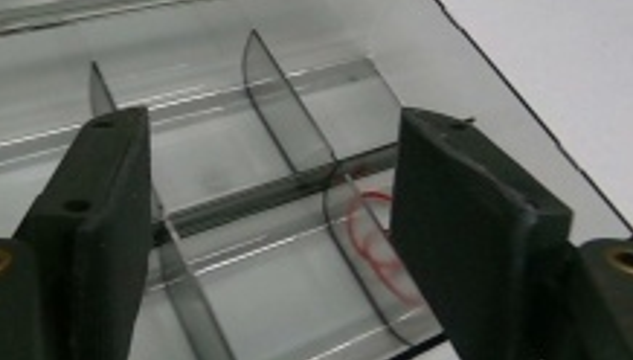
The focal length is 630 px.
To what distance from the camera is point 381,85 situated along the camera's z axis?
0.846 feet

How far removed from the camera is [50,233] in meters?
0.073

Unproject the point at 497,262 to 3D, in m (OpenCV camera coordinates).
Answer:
(0.023, 0.010, 0.084)

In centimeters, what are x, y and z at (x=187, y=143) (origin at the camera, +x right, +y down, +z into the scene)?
(-4.5, -1.3, 21.3)

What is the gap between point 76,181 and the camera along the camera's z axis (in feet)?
0.269

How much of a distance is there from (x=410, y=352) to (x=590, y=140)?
0.167 metres

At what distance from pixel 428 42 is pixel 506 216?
164 millimetres

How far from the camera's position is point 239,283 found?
0.192m

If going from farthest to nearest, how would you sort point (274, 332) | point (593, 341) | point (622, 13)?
point (622, 13)
point (274, 332)
point (593, 341)

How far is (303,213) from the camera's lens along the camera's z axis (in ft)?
0.695

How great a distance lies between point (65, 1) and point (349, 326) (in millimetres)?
129

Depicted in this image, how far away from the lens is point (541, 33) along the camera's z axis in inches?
12.25

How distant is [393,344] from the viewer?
19.8 cm

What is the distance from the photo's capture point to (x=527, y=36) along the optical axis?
30.5 cm

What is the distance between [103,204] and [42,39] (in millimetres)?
159

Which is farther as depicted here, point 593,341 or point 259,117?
point 259,117

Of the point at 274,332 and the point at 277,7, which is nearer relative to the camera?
the point at 274,332
